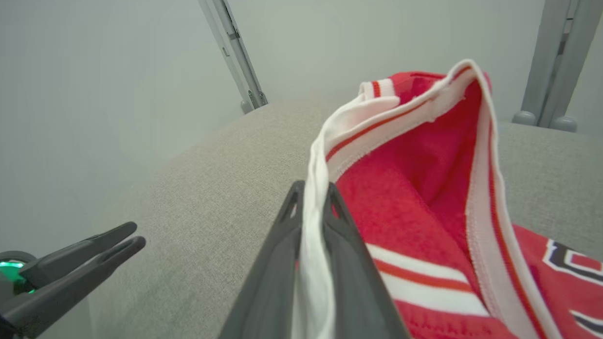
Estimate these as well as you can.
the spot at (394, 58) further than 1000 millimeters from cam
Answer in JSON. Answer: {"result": false}
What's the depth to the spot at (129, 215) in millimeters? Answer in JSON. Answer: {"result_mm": 365}
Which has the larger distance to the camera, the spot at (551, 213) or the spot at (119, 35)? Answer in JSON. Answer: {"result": "spot at (119, 35)"}
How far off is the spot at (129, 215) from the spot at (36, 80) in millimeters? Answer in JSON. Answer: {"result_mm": 479}
